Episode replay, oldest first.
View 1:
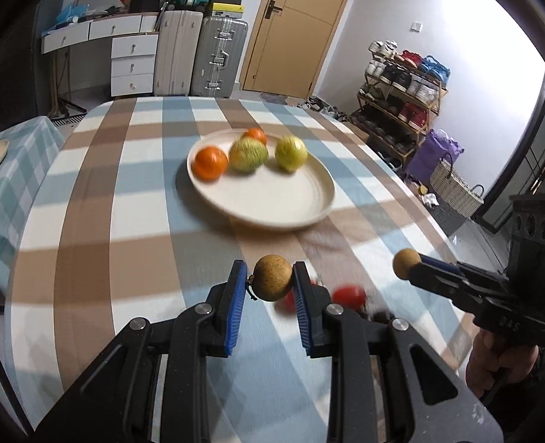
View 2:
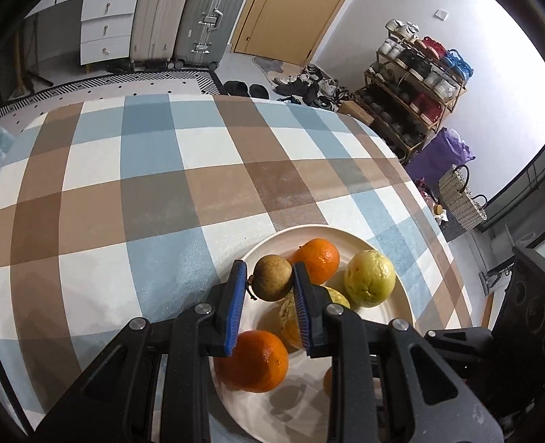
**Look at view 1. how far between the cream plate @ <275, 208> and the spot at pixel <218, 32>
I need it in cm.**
159.9 centimeters.

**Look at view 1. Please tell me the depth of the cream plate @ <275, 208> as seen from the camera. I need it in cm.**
26.3 centimeters.

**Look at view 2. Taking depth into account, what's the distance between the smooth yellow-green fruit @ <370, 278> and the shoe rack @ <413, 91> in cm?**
162.0 centimeters.

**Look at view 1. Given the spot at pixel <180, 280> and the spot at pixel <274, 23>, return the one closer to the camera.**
The spot at pixel <180, 280>.

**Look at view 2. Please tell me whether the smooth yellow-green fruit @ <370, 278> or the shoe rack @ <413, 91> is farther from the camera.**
The shoe rack.

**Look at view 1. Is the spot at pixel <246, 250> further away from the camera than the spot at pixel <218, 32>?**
No.

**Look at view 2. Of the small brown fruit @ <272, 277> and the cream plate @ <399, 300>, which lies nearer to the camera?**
The small brown fruit.

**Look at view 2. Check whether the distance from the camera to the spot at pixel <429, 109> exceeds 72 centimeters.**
Yes.

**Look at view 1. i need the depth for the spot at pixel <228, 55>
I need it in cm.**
126.1 centimeters.

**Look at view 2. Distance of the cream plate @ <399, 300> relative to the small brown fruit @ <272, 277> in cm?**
16.4 centimeters.

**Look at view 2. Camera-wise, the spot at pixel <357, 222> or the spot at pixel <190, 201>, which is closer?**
The spot at pixel <190, 201>.

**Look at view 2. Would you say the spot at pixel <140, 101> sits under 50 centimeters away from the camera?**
Yes.

